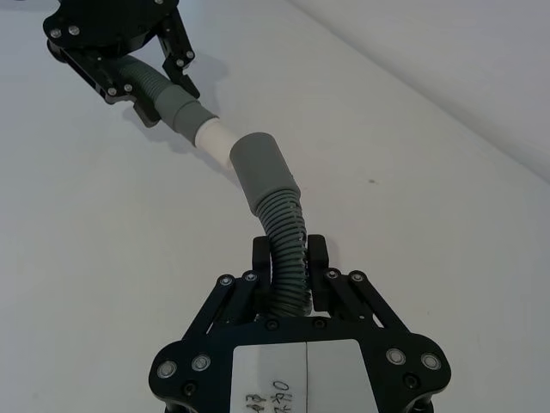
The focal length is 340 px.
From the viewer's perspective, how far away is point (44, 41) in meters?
0.374

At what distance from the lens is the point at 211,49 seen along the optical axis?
382 millimetres

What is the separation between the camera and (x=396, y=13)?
36.7cm

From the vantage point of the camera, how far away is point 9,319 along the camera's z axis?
200mm

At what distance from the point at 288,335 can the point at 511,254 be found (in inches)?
8.43

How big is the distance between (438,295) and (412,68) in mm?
274

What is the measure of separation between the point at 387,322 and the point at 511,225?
19.4 cm

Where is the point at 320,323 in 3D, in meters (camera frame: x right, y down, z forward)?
(0.015, 0.040, 0.116)

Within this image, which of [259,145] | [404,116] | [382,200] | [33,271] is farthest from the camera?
[404,116]

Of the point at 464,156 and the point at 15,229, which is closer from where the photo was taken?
the point at 15,229

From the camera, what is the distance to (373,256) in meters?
0.236

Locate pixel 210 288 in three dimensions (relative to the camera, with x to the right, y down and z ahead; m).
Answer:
(-0.043, 0.053, 0.218)

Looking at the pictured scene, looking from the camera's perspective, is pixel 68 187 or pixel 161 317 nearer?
pixel 161 317

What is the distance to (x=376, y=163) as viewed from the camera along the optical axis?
0.289m

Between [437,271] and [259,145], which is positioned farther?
[437,271]

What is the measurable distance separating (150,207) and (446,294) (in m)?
0.216

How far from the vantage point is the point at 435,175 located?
28.5cm

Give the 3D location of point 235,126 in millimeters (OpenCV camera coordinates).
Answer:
(-38, -73, 309)

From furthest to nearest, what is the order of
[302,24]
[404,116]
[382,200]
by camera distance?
[302,24] → [404,116] → [382,200]

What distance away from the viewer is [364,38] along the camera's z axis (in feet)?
1.369

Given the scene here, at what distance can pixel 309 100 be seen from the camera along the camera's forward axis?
0.337 meters

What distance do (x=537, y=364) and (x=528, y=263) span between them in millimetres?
71

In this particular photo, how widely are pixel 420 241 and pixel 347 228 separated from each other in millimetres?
54
